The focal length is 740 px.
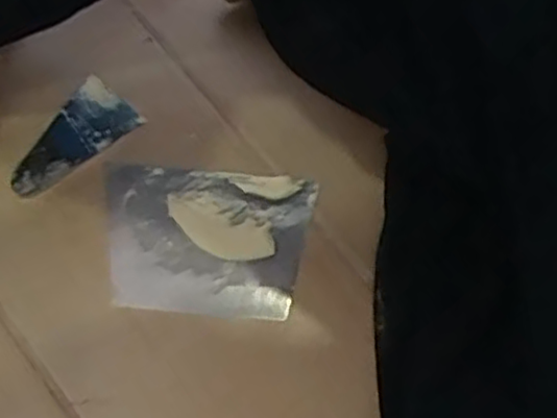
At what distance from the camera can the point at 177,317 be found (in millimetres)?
473

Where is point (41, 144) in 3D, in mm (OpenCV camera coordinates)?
(-163, -45, 506)

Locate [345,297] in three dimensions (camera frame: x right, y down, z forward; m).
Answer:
(0.044, 0.058, 0.489)

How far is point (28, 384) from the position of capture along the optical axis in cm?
44.7

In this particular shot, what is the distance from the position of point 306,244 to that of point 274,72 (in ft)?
0.427

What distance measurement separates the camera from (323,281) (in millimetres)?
493

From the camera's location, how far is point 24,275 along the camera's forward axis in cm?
47.0

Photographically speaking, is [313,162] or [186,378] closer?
[186,378]

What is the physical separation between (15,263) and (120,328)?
8.2 centimetres

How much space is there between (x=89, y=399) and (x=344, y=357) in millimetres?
162

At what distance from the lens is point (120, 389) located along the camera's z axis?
0.453m

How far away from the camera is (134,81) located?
0.529 meters

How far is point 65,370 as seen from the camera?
45.3cm

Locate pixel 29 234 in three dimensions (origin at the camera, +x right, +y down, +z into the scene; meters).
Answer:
(-0.163, 0.016, 0.480)

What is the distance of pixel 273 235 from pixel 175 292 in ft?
0.248

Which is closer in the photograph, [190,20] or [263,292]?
[263,292]

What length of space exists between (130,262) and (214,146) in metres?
0.100

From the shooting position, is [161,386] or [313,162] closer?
[161,386]

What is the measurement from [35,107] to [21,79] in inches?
0.85

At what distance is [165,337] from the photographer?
1.535ft

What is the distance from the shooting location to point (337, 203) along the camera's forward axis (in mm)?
512
